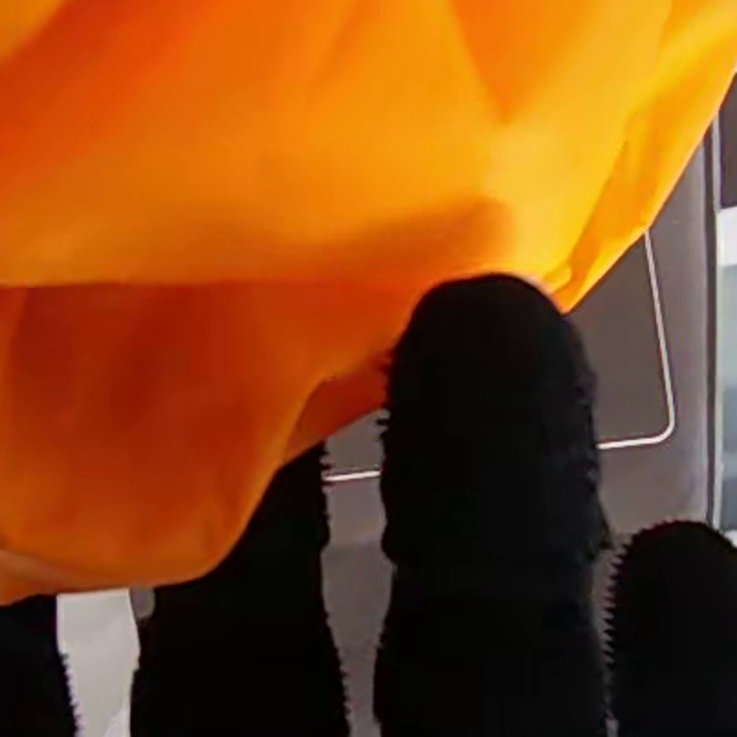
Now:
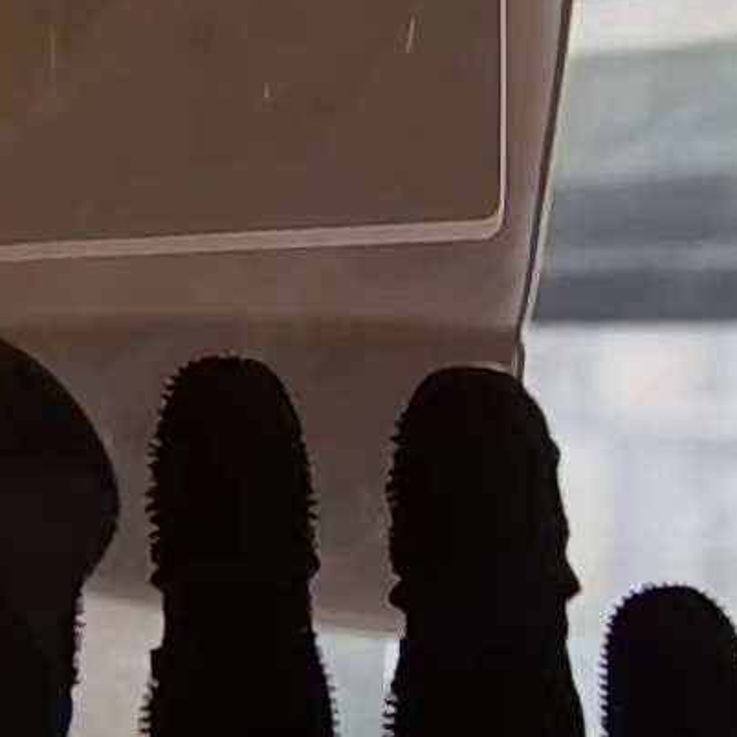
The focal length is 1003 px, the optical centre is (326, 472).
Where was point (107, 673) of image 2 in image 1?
out of view
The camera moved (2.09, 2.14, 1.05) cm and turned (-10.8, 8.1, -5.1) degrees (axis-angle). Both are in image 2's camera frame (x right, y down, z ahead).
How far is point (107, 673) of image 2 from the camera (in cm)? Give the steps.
Same point in image 1: out of view, so can't triangulate
Estimated depth: about 63.8 cm
